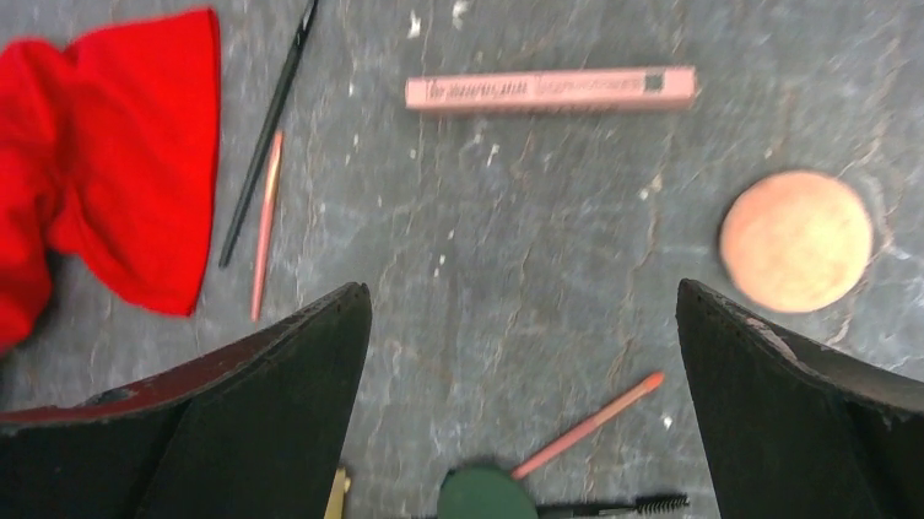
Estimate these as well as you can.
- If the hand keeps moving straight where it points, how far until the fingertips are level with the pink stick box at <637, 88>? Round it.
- 4 in
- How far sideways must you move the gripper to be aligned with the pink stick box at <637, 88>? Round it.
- right: 2 in
